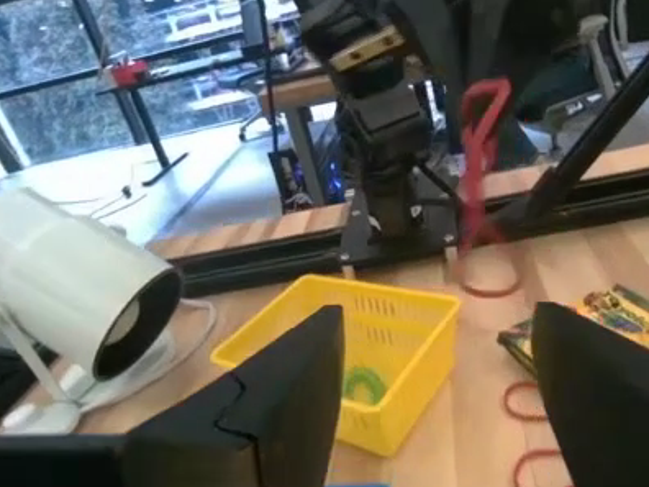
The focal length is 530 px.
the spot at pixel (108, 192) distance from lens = 408.5 cm
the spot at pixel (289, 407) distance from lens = 6.9 cm
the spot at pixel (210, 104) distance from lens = 437.8 cm
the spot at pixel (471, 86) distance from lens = 19.9 cm
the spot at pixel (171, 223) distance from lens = 333.3 cm
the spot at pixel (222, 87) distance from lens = 429.9 cm
